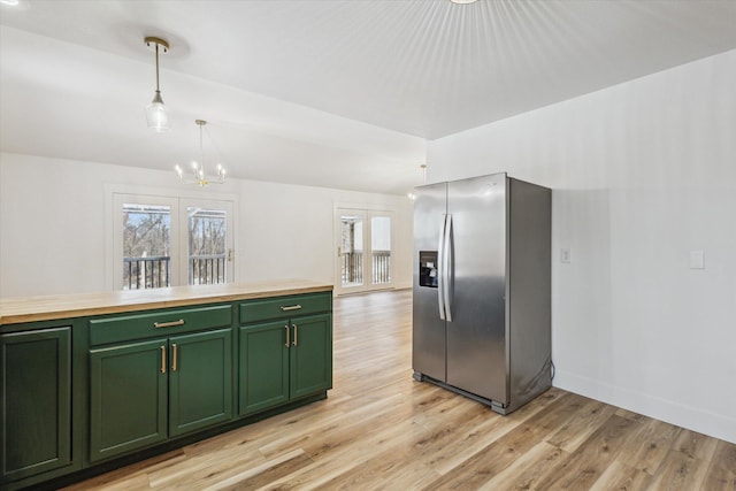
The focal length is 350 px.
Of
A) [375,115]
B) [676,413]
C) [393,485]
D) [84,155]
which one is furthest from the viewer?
[84,155]

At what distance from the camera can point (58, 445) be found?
176 centimetres

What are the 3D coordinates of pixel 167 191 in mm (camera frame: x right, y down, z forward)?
(-3199, -862, 5562)

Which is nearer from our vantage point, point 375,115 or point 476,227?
point 476,227

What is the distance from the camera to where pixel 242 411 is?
2357mm

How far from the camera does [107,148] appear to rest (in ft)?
15.2

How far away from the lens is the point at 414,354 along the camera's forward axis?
129 inches

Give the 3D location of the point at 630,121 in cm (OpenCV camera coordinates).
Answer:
(202, -95, 268)

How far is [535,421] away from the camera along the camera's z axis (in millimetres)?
2521

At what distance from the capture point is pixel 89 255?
4.95 meters

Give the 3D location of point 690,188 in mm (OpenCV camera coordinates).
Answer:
(2234, -398, 2416)

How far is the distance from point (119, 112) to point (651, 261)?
17.3 ft

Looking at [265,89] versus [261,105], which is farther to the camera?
[261,105]

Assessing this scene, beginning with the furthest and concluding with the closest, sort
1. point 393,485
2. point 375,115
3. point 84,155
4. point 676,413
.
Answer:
point 84,155 → point 375,115 → point 676,413 → point 393,485

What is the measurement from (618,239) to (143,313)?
11.0 ft

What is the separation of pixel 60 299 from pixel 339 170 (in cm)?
491

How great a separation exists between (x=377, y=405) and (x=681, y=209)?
2.63 meters

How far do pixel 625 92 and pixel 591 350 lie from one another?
81.4 inches

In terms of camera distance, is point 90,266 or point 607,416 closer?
point 607,416

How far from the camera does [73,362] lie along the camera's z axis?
1.79 m

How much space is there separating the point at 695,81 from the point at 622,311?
170 centimetres

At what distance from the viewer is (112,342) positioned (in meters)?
1.89

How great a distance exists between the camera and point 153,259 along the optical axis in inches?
216
